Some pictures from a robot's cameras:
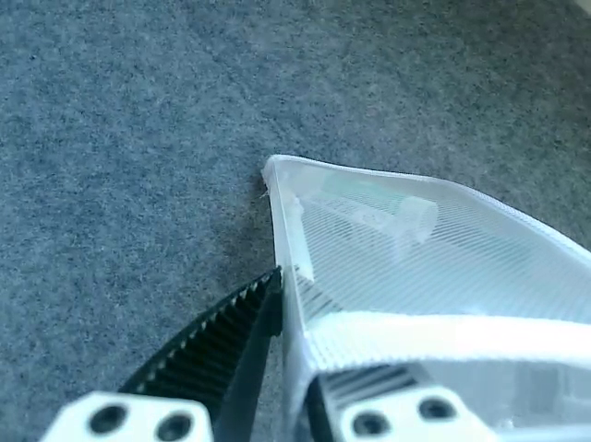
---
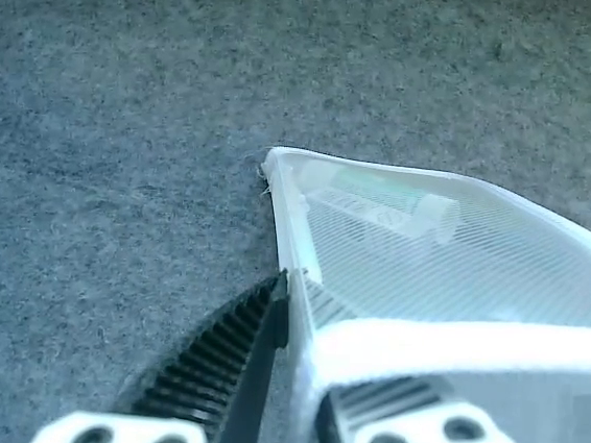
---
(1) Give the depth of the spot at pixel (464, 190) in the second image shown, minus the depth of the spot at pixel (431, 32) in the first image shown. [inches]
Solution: -2.3
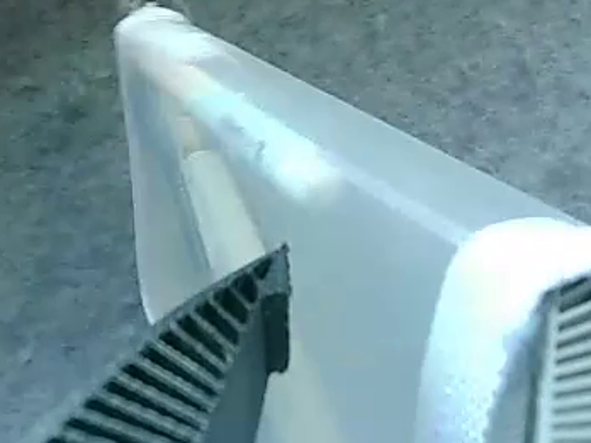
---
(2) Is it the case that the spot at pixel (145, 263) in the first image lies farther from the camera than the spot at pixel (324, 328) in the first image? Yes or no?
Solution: yes
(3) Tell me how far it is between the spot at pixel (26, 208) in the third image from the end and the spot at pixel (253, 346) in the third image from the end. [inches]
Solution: 8.2
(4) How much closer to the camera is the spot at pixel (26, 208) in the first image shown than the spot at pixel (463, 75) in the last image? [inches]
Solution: 4.3
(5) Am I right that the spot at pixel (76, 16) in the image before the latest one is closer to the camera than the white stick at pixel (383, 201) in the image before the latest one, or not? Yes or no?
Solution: no
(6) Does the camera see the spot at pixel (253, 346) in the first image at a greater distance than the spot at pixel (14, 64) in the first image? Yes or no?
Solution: no
